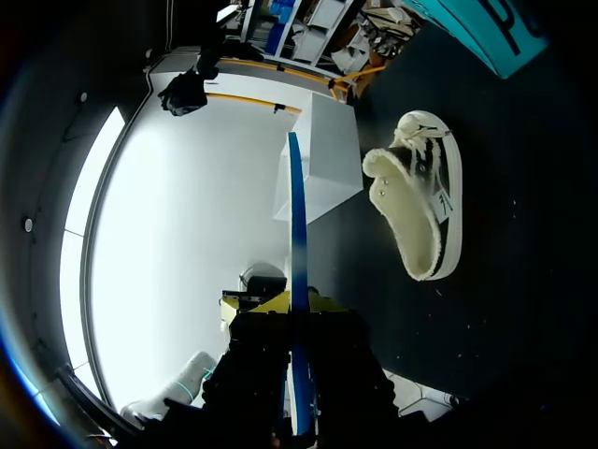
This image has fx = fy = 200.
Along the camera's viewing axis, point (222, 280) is 1.4 m out.
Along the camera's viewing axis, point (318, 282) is 0.6 m out.
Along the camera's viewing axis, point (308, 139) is 0.4 m out.
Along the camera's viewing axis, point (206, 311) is 1.3 m out.
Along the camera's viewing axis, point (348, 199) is 0.5 m out.
